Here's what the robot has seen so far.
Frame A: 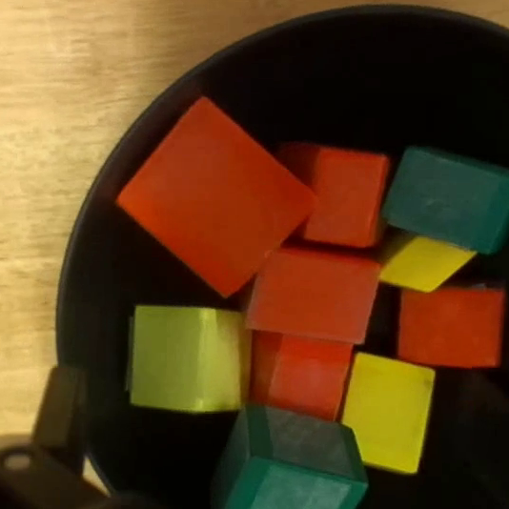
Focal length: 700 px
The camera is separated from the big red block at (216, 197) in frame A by 20.6 cm.
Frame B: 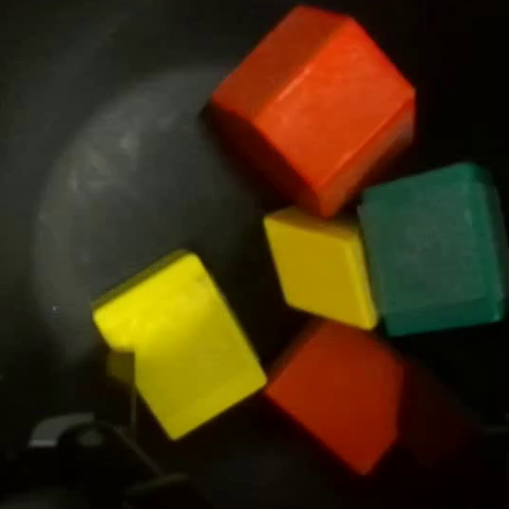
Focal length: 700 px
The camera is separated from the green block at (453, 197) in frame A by 20.7 cm.
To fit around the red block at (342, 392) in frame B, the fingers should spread 2.9 cm.
